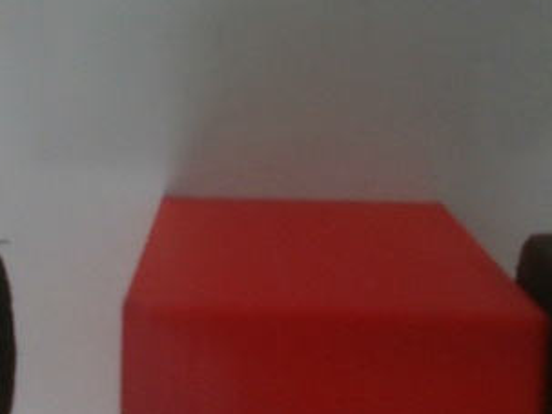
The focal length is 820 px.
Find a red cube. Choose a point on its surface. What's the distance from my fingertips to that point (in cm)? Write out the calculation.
Where the fingertips would meet: at (268, 297), depth ≈ 11.9 cm
Red cube: at (328, 312), depth ≈ 10.0 cm
Ahead = object depth − fingertip depth = 10.0 − 11.9 = -1.9 cm
Right of the fingertips ≈ 0.7 cm
Down from the fingertips ≈ -0.3 cm
Total distance = √(ahead² + right² + down²) = √((-1.9)² + 0.7² + (-0.3)²) = 2.0 cm
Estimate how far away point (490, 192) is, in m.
0.151
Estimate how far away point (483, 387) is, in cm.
10.2
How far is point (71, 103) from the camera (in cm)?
14.8
